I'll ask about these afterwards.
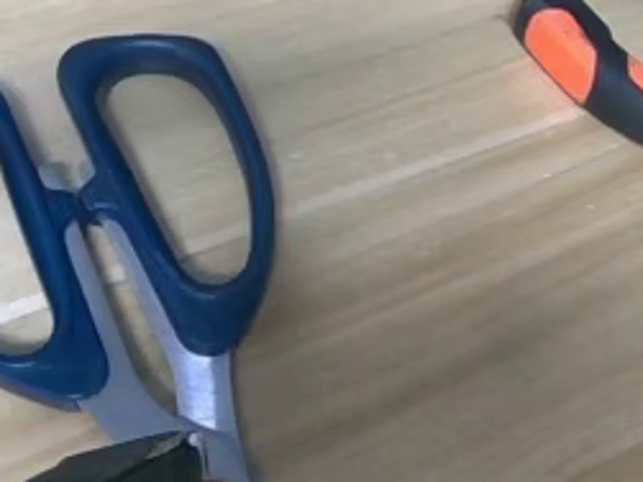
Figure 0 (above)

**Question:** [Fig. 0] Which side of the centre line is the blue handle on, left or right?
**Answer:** left

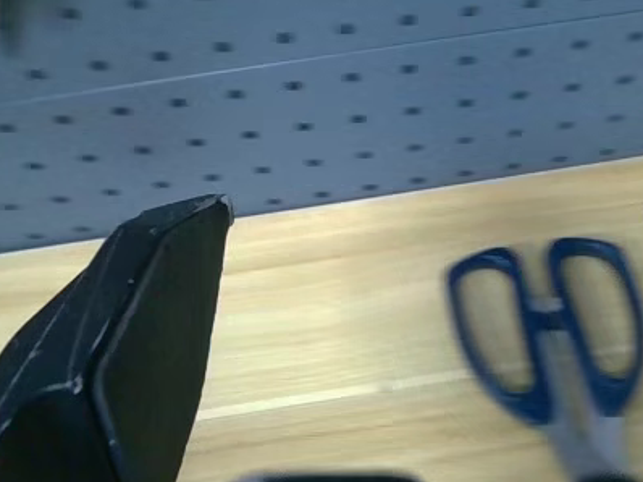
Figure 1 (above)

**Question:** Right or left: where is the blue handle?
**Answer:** right

